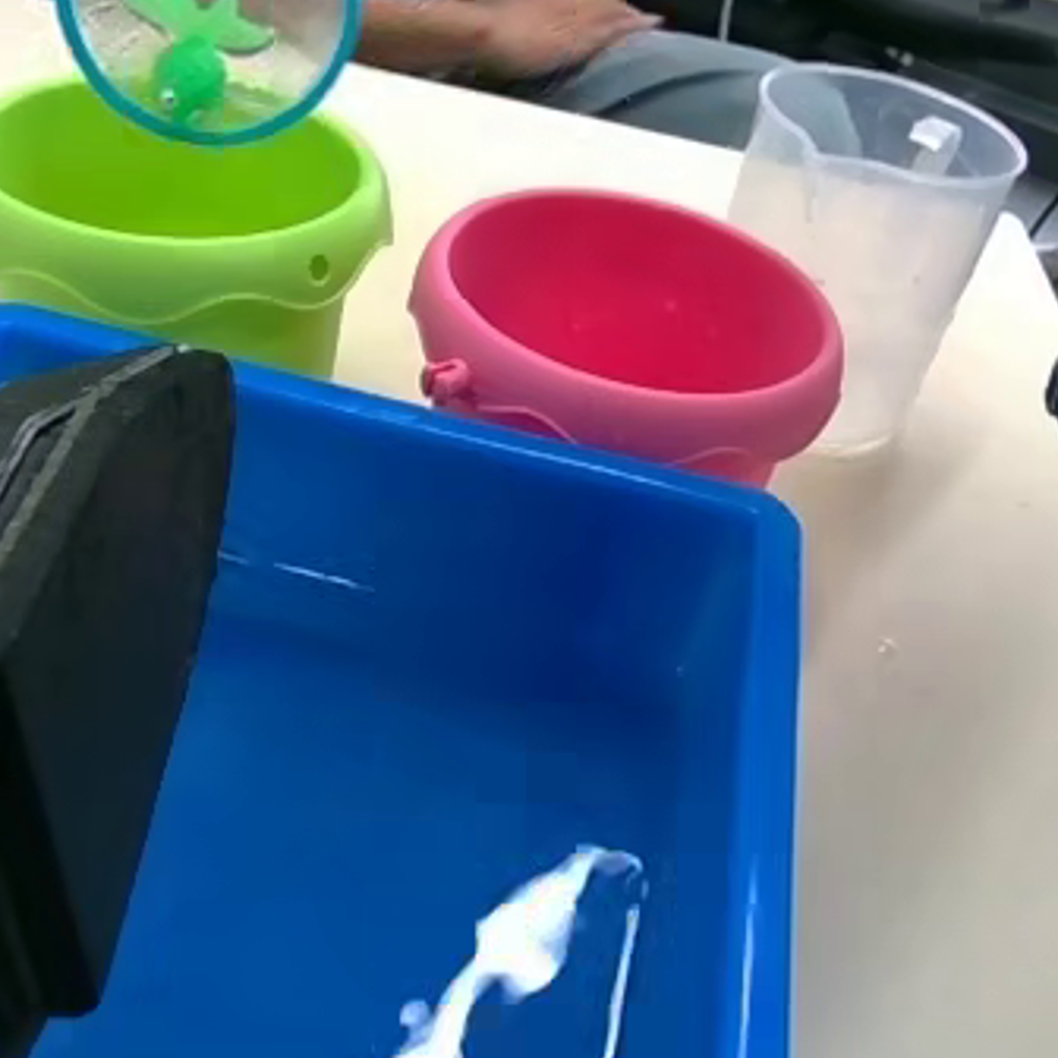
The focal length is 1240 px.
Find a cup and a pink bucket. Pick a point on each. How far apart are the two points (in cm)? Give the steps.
Cup: pixel (873, 184), depth: about 39.0 cm
Pink bucket: pixel (609, 322), depth: about 38.8 cm
Difference in the image plane: about 9.4 cm
Depth difference = 39.0 - 38.8 = 0.2 cm
Distance = sqrt(difference in the image plane^2 + depth difference^2) = sqrt(9.4^2 + 0.2^2) = 9.4 cm
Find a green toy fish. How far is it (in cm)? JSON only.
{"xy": [209, 33], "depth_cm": 32.1}
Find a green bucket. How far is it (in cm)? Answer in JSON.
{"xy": [231, 247], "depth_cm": 31.2}
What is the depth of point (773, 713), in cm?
23.4
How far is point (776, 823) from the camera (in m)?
0.215
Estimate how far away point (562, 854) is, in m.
0.270
